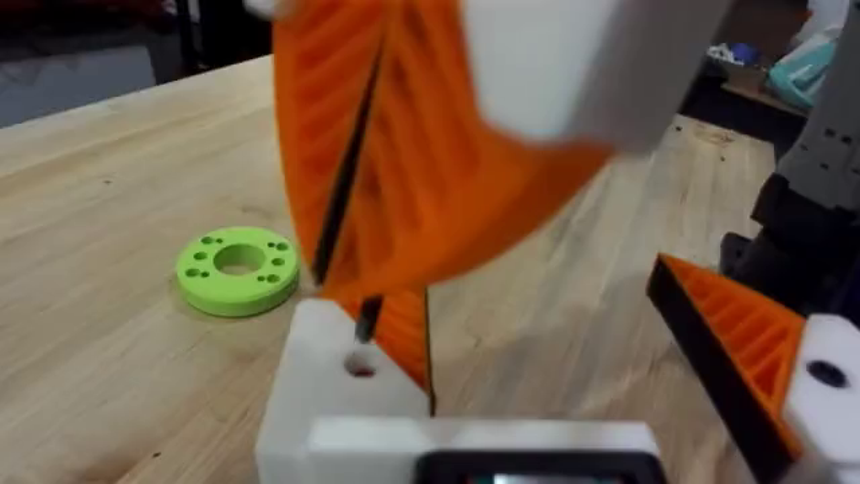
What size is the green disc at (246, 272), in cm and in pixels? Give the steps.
Actual size ~ 8.5 cm
Edges: (176, 272), (297, 272)
Size in the image = 297 - 176 = 121 px
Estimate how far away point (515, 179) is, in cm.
7.7
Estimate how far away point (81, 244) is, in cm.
38.9
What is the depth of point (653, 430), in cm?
33.6
